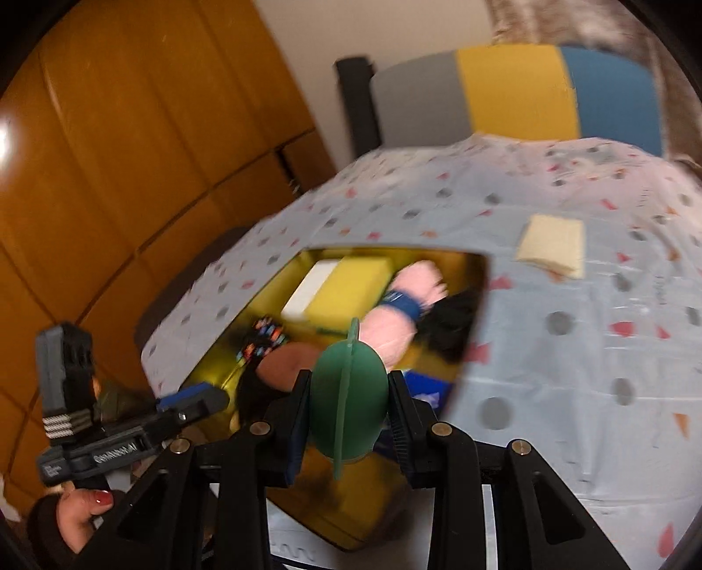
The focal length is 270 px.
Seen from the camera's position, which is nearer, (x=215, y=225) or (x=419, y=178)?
(x=419, y=178)

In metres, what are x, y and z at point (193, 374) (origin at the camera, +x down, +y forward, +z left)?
(0.083, 0.282, 0.189)

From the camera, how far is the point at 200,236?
90.2 cm

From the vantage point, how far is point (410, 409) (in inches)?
3.39

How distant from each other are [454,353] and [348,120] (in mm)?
1193

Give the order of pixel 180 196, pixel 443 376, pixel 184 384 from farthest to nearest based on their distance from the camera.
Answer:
pixel 180 196 > pixel 184 384 > pixel 443 376

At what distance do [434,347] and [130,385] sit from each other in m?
1.01

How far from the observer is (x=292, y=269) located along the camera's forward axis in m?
0.39

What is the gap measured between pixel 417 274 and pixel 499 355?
11.6 cm

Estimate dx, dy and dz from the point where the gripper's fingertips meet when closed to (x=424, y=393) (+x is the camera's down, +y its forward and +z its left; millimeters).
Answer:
(28, 59, -55)

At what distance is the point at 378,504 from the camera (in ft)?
0.54

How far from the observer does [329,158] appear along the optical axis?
55.26 inches

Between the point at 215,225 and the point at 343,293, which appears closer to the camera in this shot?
the point at 343,293

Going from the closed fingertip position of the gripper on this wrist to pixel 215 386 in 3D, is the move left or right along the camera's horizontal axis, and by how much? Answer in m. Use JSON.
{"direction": "left", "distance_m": 0.095}

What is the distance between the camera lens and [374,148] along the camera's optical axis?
1.04 metres

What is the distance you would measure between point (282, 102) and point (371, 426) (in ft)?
4.90

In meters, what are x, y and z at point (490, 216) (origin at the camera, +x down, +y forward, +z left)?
(-0.142, 0.369, -0.225)

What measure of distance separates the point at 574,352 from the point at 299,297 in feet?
1.07

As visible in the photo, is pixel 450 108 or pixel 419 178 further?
pixel 450 108

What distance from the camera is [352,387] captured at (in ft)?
0.30

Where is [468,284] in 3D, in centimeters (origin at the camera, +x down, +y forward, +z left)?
(-2.4, 27.6, -13.2)

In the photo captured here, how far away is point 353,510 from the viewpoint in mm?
166

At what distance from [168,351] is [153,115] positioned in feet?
2.88

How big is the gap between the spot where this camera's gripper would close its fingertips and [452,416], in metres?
0.12

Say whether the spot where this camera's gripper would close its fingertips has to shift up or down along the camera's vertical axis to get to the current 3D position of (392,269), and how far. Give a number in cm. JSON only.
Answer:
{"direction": "up", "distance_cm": 8.0}

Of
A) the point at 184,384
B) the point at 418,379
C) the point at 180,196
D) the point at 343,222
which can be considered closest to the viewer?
the point at 418,379

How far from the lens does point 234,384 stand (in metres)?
0.31
